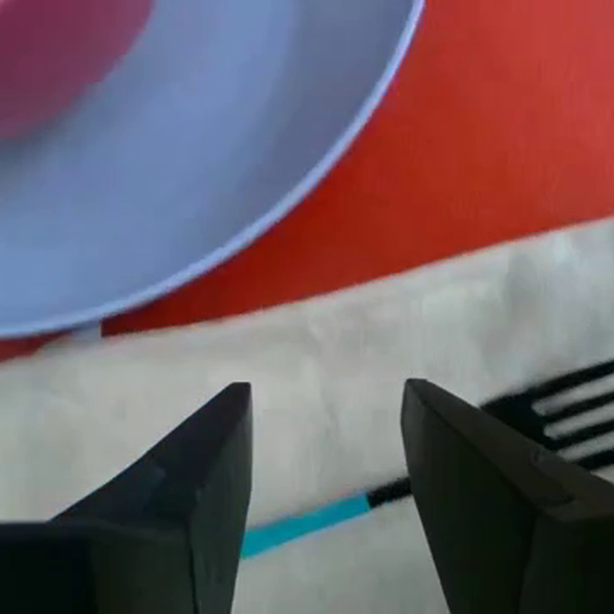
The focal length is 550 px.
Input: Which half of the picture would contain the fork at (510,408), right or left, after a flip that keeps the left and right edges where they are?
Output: Right
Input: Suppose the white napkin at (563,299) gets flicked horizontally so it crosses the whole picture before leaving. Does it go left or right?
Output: Left
